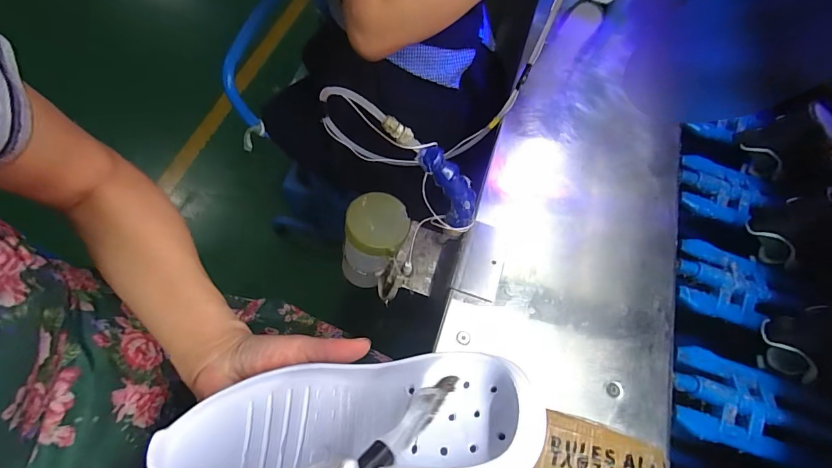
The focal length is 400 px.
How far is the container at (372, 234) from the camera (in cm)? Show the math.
Edges: (374, 192), (374, 287)
Real size ≈ 11.9 cm
Size in the image = 287 − 192 = 95 px
Distance from the camera = focal length × real size ÷ size in the image = 400 × 11.9 ÷ 95 = 50.1 cm
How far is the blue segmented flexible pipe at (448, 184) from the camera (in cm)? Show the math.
Edges: (432, 145), (468, 226)
Real size ≈ 8.5 cm
Size in the image = √((468 − 432)² + (226 − 145)²) = 89 px
Distance from the camera = focal length × real size ÷ size in the image = 400 × 8.5 ÷ 89 = 38.2 cm
